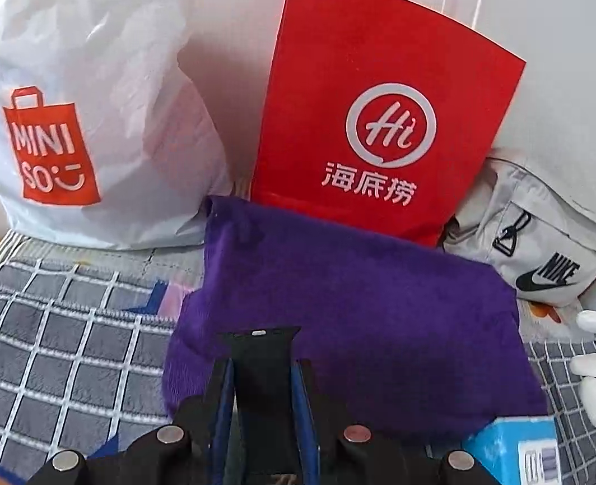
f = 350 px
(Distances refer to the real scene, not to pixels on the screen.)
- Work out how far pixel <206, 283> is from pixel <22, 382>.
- ~17.8 cm.
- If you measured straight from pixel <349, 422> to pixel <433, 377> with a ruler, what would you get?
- ~25.3 cm.
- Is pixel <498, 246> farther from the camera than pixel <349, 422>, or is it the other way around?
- Pixel <498, 246>.
